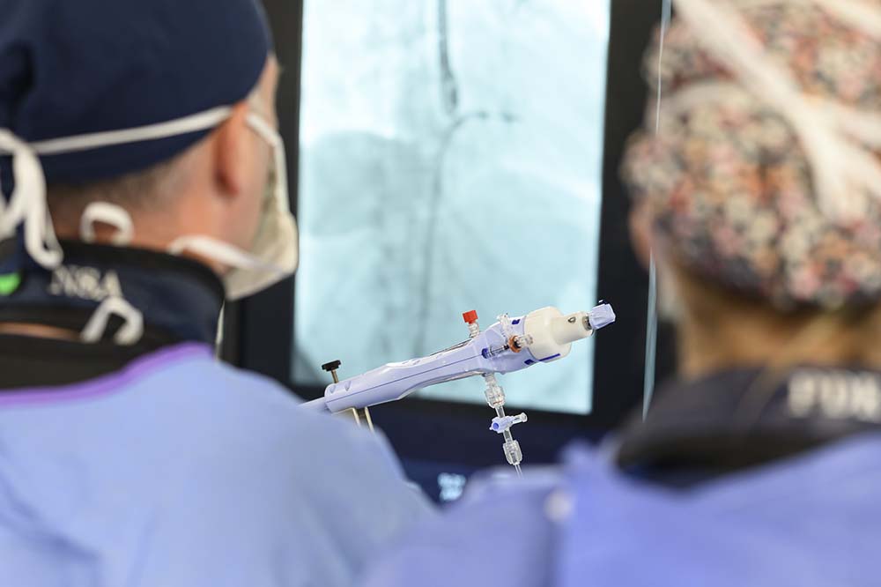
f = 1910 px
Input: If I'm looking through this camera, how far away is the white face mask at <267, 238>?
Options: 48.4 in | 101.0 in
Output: 48.4 in
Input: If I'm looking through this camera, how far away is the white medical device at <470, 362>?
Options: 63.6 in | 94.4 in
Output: 63.6 in
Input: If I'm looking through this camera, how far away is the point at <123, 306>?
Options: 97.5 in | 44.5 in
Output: 44.5 in
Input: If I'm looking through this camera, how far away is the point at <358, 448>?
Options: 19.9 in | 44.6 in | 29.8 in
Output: 44.6 in
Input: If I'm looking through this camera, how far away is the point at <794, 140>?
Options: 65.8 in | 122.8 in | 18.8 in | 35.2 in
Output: 35.2 in
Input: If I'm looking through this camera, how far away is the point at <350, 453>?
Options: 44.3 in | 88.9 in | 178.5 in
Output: 44.3 in
